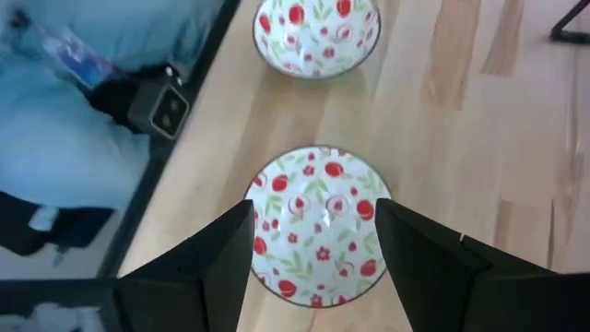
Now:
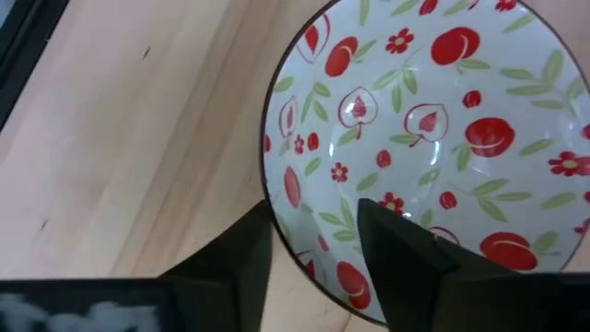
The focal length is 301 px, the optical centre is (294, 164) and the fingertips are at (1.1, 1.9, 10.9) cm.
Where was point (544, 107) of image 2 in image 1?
[377, 194]
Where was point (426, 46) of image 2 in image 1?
[322, 170]
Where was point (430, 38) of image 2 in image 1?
[321, 167]
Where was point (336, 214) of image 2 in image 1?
[290, 260]
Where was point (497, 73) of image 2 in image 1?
[356, 179]
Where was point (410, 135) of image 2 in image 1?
[330, 213]
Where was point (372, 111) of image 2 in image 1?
[307, 203]
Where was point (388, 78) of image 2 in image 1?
[311, 186]
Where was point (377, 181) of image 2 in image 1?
[314, 241]
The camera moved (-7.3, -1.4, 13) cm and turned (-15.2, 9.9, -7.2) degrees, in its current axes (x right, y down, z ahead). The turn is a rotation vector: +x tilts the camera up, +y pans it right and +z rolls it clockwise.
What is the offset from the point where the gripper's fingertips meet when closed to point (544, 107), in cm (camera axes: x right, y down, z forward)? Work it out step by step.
Match in image 1: (377, 194)
Lens distortion: small
Without the rotation = (377, 194) rotated by (15.2, -9.9, 7.2) degrees = (324, 121)
Shift in x = 324 − 544 = -220 px
Pixels from centre = 324 − 294 = 30 px
Depth = (focal length × move right − pixels from centre × move ahead) ÷ shift = (301 × (-7.3) − 30 × 13) ÷ (-220) = (-2197.3 − 390) ÷ (-220) = -2587.3 ÷ (-220) = 11.8 cm
Right of the camera ≈ 10.0 cm
Down from the camera ≈ -2.3 cm
From the fingertips = (right, down, depth) − fingertips = (10.0, -2.3, 11.8) − (1.1, 1.9, 10.9) = (8.9, -4.2, 0.9) cm
Between the fingers? no
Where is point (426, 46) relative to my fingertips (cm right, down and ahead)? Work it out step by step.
Match in image 1: (322, 170)
Lens distortion: small
Without the rotation = (322, 170) rotated by (15.2, -9.9, 7.2) degrees = (274, 89)
Shift in x = 274 − 426 = -152 px
Pixels from centre = 274 − 294 = -20 px
Depth = (focal length × move right − pixels from centre × move ahead) ÷ shift = (301 × (-7.3) − (-20) × 13) ÷ (-152) = (-2197.3 − (-260)) ÷ (-152) = -1937.3 ÷ (-152) = 12.7 cm
Right of the camera = (x − centre x) × depth ÷ focal length = (426 − 294) × 12.7 ÷ 301 = 5.6 cm
Down from the camera = (y − centre y) × depth ÷ focal length = (46 − 164) × 12.7 ÷ 301 = -5.0 cm
From the fingertips = (right, down, depth) − fingertips = (5.6, -5.0, 12.7) − (1.1, 1.9, 10.9) = (4.5, -6.9, 1.8) cm
Between the fingers? no
